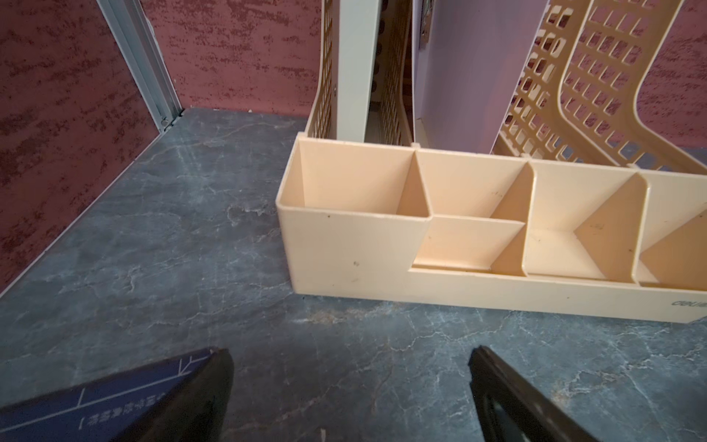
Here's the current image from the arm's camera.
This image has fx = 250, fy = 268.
What's the depth to the spot at (65, 101)? Answer in a sentence.
I'd estimate 27.4 cm.
What's the z-distance of the spot at (366, 280) from the camera? Answer in a sentence.
The depth is 17.3 cm.
Of the two, the spot at (505, 274) and the spot at (350, 35), which one is farther back? Answer in a sentence.
That would be the spot at (505, 274).
